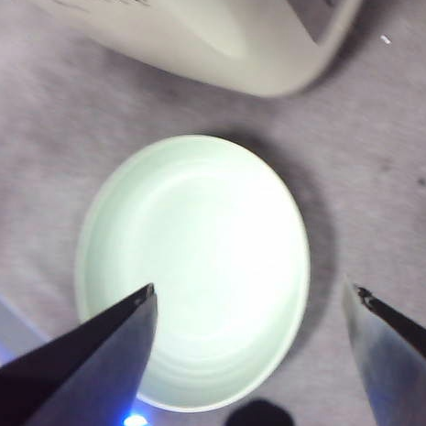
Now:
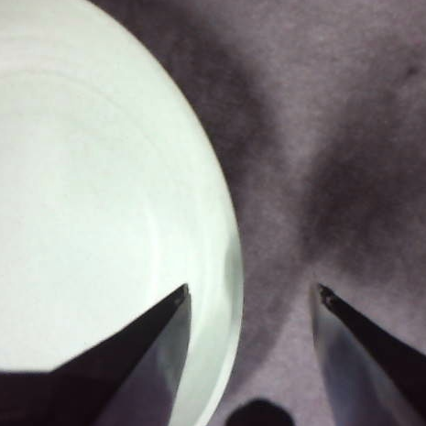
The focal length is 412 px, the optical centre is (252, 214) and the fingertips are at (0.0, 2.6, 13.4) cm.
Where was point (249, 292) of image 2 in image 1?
[311, 283]
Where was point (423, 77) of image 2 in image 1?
[390, 170]
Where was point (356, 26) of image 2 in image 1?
[358, 150]
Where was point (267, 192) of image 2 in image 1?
[318, 229]
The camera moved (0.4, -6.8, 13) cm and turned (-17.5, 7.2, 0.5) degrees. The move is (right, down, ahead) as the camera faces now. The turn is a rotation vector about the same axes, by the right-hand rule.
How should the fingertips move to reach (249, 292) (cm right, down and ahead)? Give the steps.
Match in image 1: (311, 283)
Lens distortion: small
Without the rotation = (311, 283) rotated by (17.5, -7.2, -0.5) degrees = (258, 156)
Disparity in y = 156 - 292 = -136 px
Pixels from centre = 156 - 214 = -58 px
Depth = (focal length · move down - pixels from centre · move ahead) / disparity = (412 · (-6.8) - (-58) · 13) / (-136) = (-2801.6 - (-754)) / (-136) = -2047.6 / (-136) = 15.1 cm
Right of the camera = (x - centre x) · depth / focal length = (249 - 252) · 15.1 / 412 = -0.1 cm
Down from the camera = (y - centre y) · depth / focal length = (292 - 214) · 15.1 / 412 = 2.9 cm
From the fingertips = (right, down, depth) - fingertips = (-0.1, 2.9, 15.1) - (0.0, 2.6, 13.4) = (-0.1, 0.3, 1.7) cm
Between the fingers? no
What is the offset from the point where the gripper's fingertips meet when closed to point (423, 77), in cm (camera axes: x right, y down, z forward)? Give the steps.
Match in image 1: (390, 170)
Lens distortion: small
Without the rotation = (390, 170) rotated by (17.5, -7.2, -0.5) degrees = (342, 37)
Disparity in x = 342 - 423 = -81 px
Pixels from centre = 342 - 252 = 90 px
Depth = (focal length · move right - pixels from centre · move ahead) / disparity = (412 · 0.4 - 90 · 13) / (-81) = (164.8 - 1170) / (-81) = -1005.2 / (-81) = 12.4 cm
Right of the camera = (x - centre x) · depth / focal length = (423 - 252) · 12.4 / 412 = 5.1 cm
Down from the camera = (y - centre y) · depth / focal length = (77 - 214) · 12.4 / 412 = -4.1 cm
From the fingertips = (right, down, depth) - fingertips = (5.1, -4.1, 12.4) - (0.0, 2.6, 13.4) = (5.1, -6.7, -1.0) cm
Between the fingers? no
